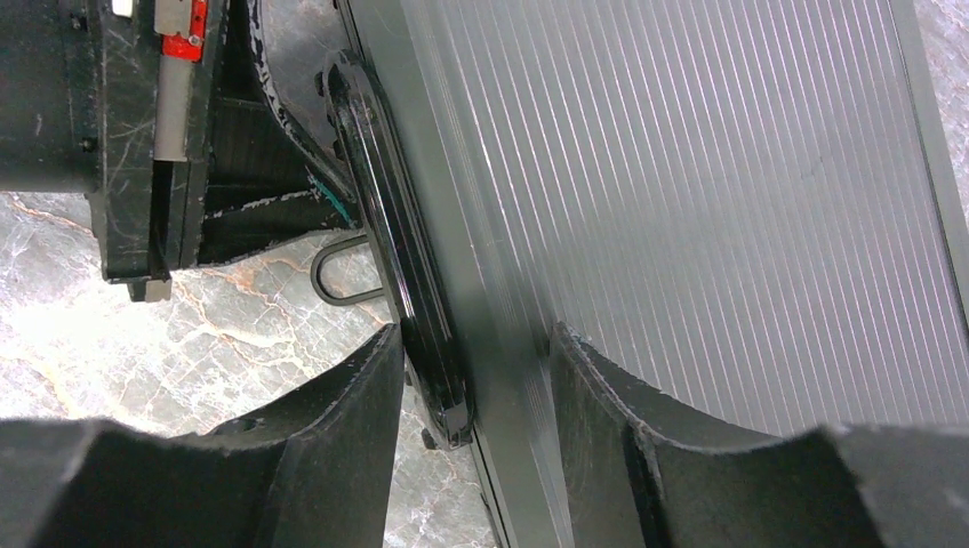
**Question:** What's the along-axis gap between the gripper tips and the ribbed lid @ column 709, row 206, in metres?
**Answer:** 0.041 m forward.

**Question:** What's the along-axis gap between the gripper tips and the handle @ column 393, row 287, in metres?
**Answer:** 0.010 m forward.

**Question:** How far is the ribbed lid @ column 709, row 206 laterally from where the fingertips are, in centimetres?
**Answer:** Just about 7.8 cm to the right.

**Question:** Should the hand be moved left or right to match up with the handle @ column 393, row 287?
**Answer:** That's left.

